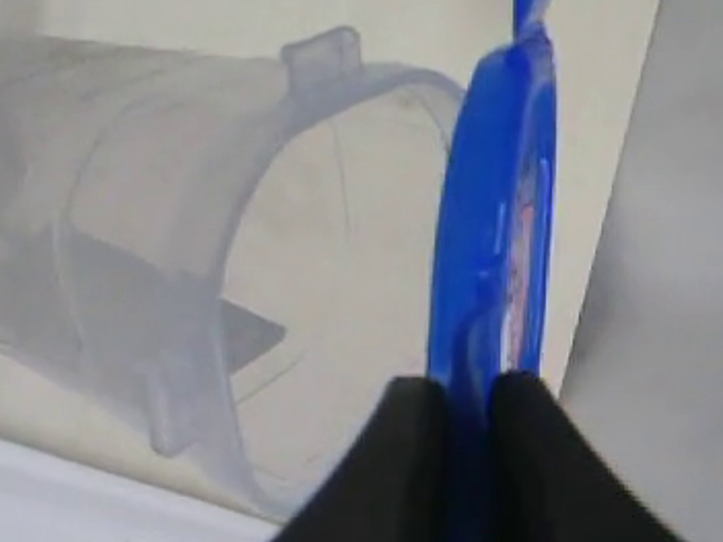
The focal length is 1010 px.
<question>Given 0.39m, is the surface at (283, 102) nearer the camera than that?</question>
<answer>Yes</answer>
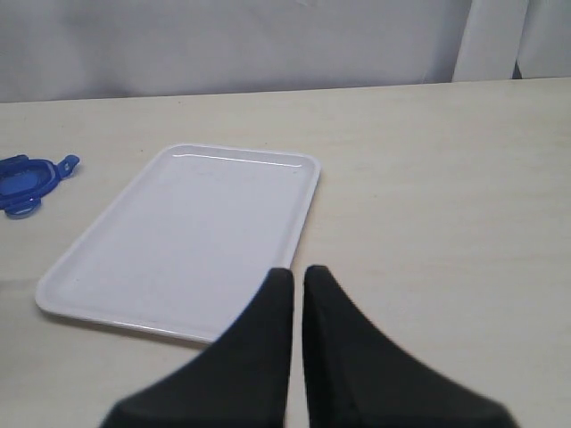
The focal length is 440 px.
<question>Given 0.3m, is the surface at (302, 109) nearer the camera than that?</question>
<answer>No</answer>
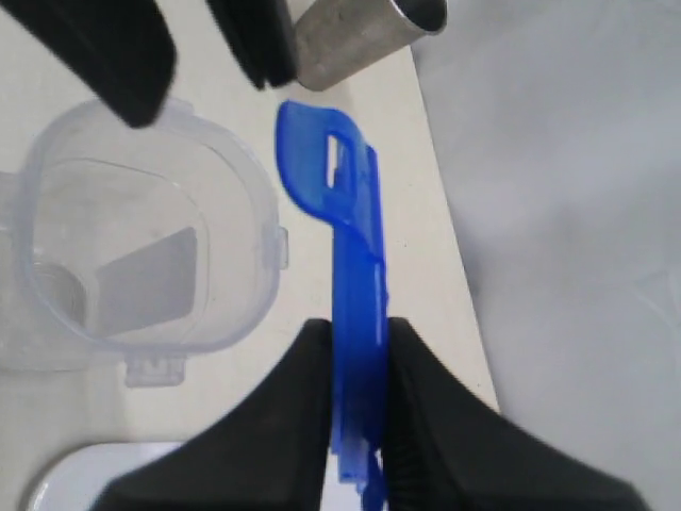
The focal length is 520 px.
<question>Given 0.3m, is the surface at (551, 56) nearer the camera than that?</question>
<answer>No</answer>
